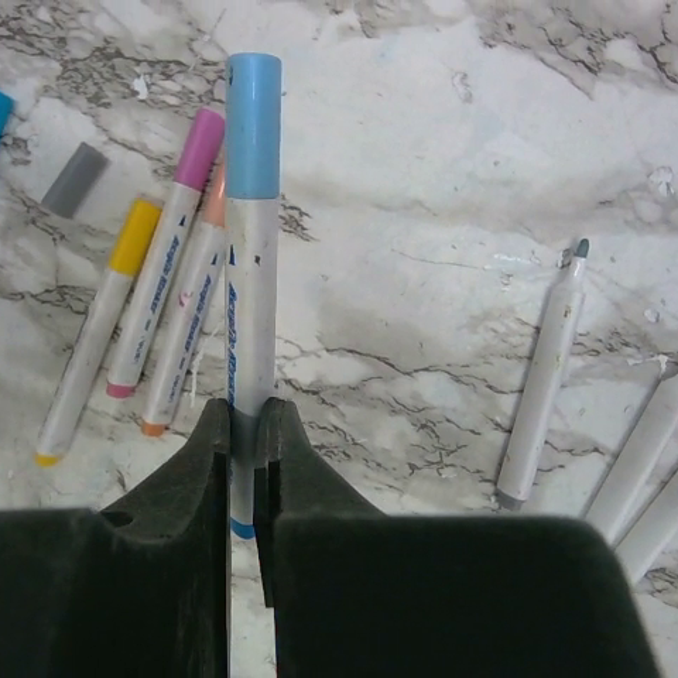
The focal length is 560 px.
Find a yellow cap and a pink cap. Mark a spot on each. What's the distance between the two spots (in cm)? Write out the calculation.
Yellow cap: pixel (136, 236), depth ≈ 22.4 cm
Pink cap: pixel (208, 130), depth ≈ 21.5 cm
Gap in the image plane ≈ 5.0 cm
Depth gap = 22.4 − 21.5 = 0.9 cm
Total distance = √(gap in the image plane² + depth gap²) = √(5.0² + 0.9²) = 5.1 cm
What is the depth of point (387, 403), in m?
0.23
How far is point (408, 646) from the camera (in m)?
0.03
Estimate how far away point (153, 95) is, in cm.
22.4
